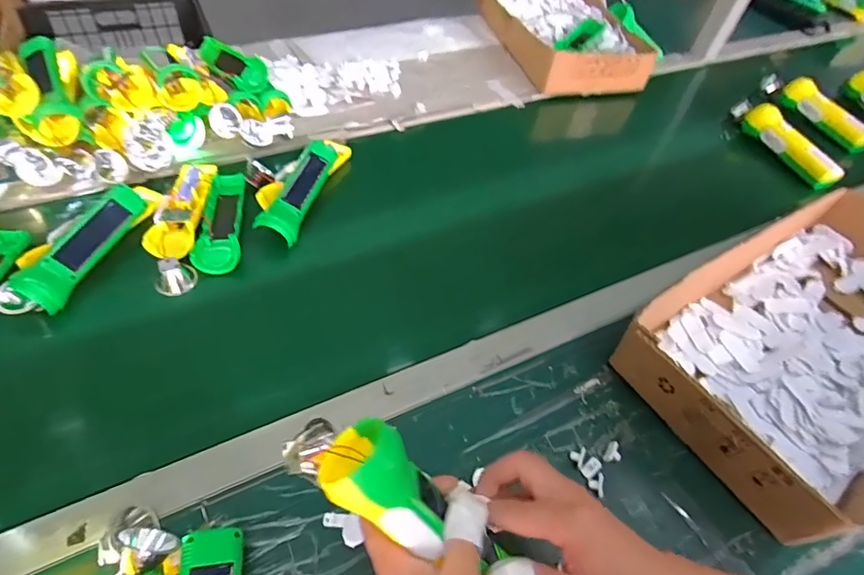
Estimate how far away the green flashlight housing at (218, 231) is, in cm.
58.4
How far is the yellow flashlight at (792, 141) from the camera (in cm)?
78.5
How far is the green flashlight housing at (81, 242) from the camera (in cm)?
52.4
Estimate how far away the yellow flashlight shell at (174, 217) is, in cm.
58.3
